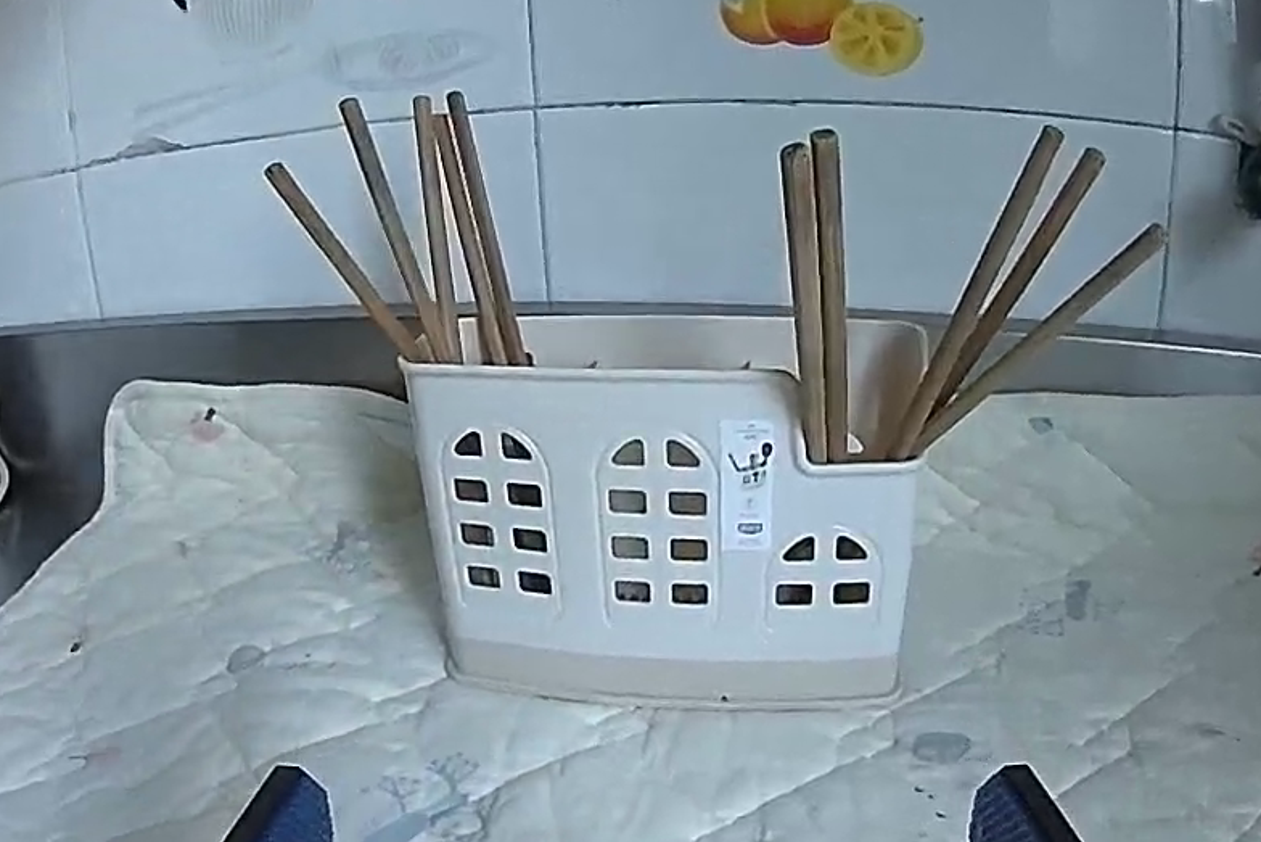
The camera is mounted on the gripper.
From the image, the width of the white utensil holder @ <642, 533> is estimated at 188 mm.
The direct distance between the white utensil holder @ <642, 533> and the separate chopstick @ <383, 314> works out to 126 mm.
